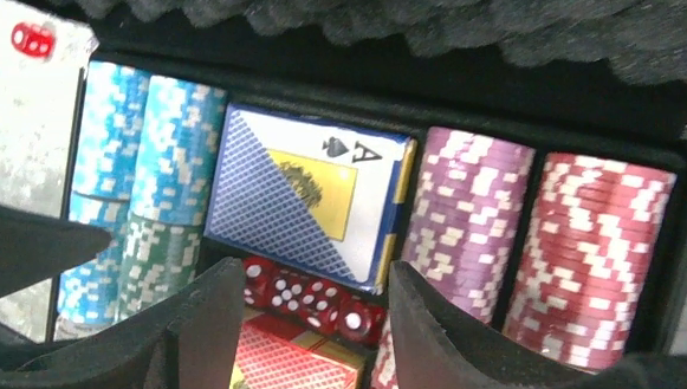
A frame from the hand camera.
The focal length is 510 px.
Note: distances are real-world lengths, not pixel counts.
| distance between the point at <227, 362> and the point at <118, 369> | 0.062 m |
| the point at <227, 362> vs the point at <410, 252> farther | the point at <410, 252> |
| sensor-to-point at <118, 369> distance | 0.069 m |
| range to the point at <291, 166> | 0.226 m |
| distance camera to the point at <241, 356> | 0.239 m |
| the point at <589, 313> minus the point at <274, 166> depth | -0.064 m |
